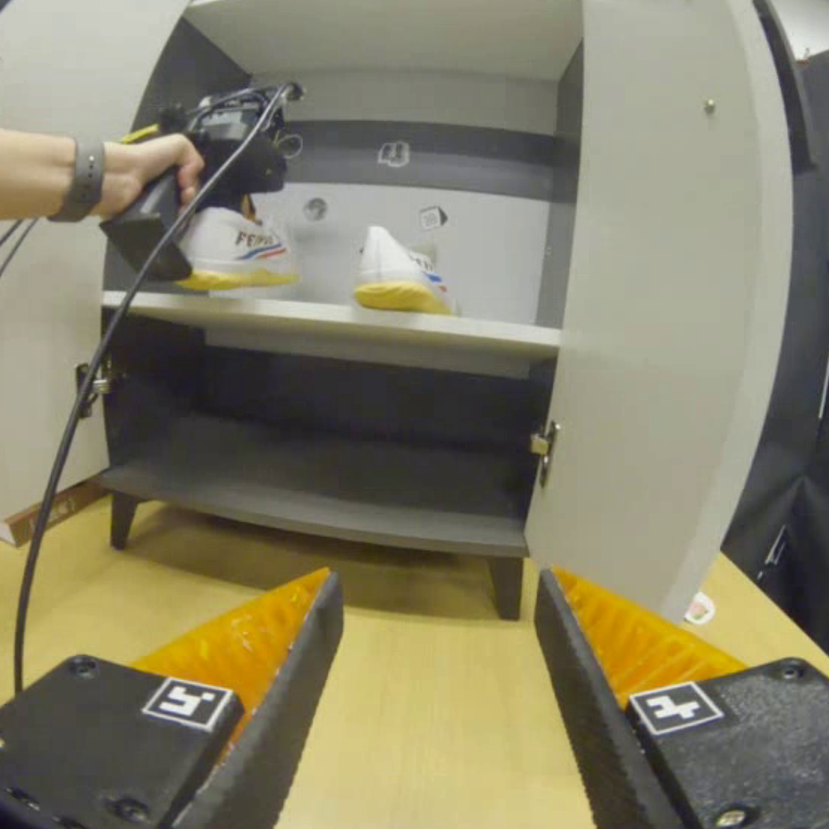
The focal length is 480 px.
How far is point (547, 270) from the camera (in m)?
0.60
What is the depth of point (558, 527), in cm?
33.7
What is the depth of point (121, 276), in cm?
43.8
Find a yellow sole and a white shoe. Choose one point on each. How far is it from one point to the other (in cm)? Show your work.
Yellow sole: at (391, 294), depth ≈ 37.4 cm
White shoe: at (237, 252), depth ≈ 36.5 cm
Difference in the image plane ≈ 14.1 cm
Depth difference = 37.4 - 36.5 = 0.9 cm
Straight-line distance = √(difference in the image plane² + depth difference²) = √(14.1² + 0.9²) = 14.1 cm
